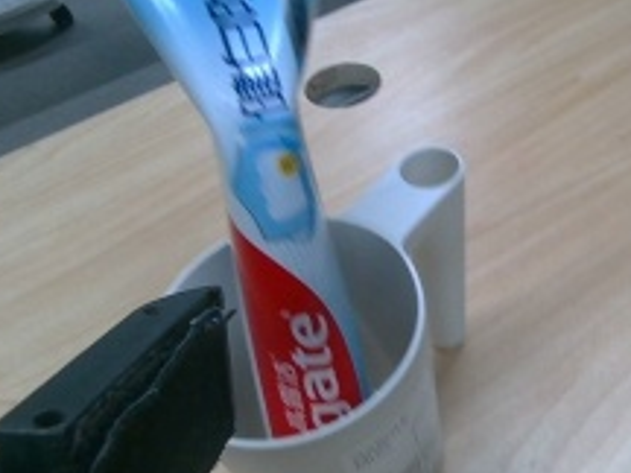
Depth order question: does point (314, 249) come after point (4, 30) going away from the camera? Format: JSON
Answer: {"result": false}
Depth order question: does point (451, 235) come after point (281, 381) going away from the camera? Format: JSON
Answer: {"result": true}
Depth order question: does point (138, 214) come after point (460, 313) going away from the camera? Format: JSON
Answer: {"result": true}
Give the 3D distance separating point (138, 214) and point (314, 249). Give it in inches. Format: JSON
Answer: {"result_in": 9.2}
Length of the straight line joining point (281, 381) and point (451, 235) (inches)? Format: JSON
Answer: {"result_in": 3.0}
